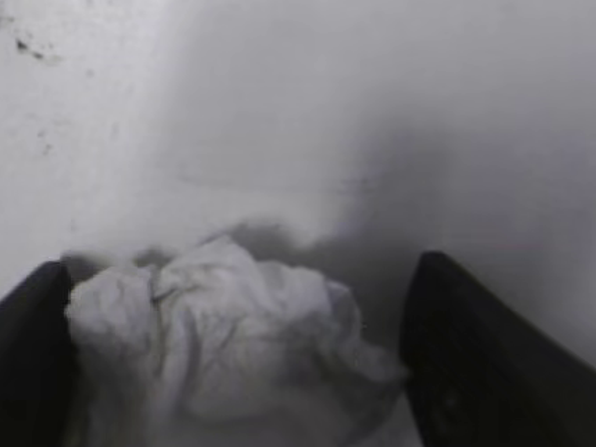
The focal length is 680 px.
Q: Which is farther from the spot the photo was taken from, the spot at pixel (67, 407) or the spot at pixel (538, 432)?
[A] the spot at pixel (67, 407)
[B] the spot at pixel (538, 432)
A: A
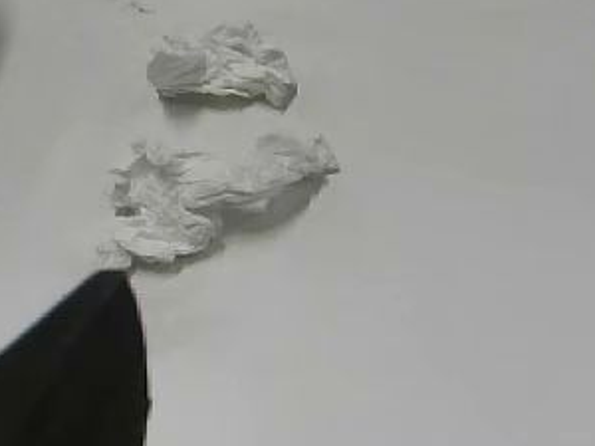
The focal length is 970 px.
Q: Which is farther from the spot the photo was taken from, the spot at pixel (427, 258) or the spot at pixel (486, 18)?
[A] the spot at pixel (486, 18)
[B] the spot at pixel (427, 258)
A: A
